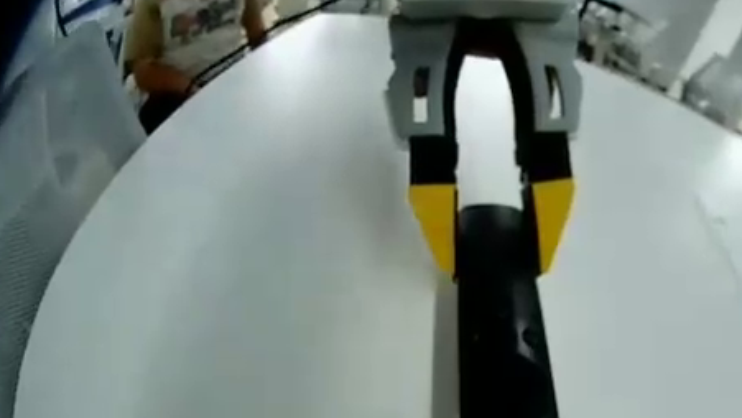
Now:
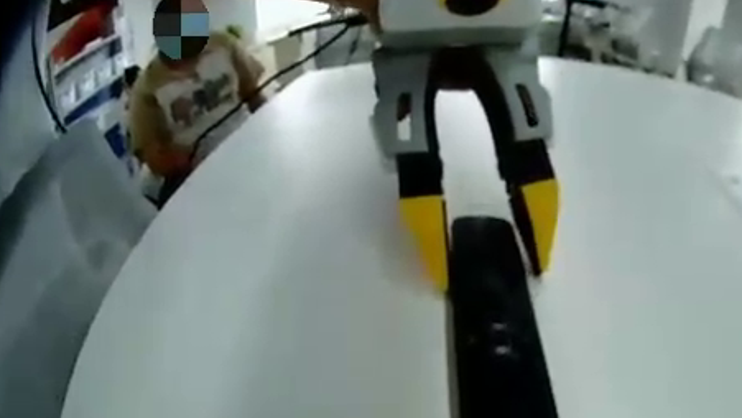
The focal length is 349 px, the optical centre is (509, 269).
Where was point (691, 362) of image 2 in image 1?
[659, 380]
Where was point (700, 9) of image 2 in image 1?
[711, 34]
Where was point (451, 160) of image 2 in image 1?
[465, 145]
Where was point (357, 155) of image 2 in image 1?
[360, 115]
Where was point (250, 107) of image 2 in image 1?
[254, 43]
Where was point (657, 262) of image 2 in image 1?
[640, 282]
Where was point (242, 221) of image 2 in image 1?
[236, 165]
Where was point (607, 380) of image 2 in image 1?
[588, 386]
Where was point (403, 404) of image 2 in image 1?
[401, 386]
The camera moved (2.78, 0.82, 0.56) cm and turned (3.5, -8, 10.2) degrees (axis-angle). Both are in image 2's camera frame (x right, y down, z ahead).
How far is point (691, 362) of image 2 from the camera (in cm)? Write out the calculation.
Match in image 1: (659, 380)
Lens distortion: too large to triangulate
Depth: about 15.6 cm
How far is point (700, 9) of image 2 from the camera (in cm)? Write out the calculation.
Match in image 1: (711, 34)
Lens distortion: too large to triangulate
Depth: about 202.0 cm
